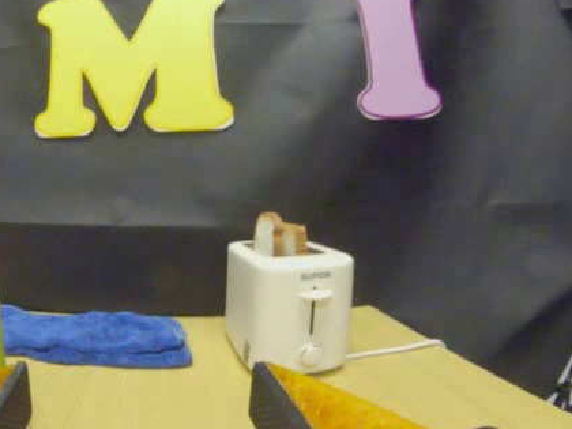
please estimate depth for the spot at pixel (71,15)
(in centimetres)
about 68.6 cm
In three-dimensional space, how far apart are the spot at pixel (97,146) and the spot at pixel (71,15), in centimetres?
about 31.9 cm
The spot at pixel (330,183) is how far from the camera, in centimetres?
about 69.7 cm
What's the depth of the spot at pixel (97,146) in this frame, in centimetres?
about 68.1 cm
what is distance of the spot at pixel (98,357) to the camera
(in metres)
about 0.499 m
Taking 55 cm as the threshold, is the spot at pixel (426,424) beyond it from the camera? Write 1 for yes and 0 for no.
0
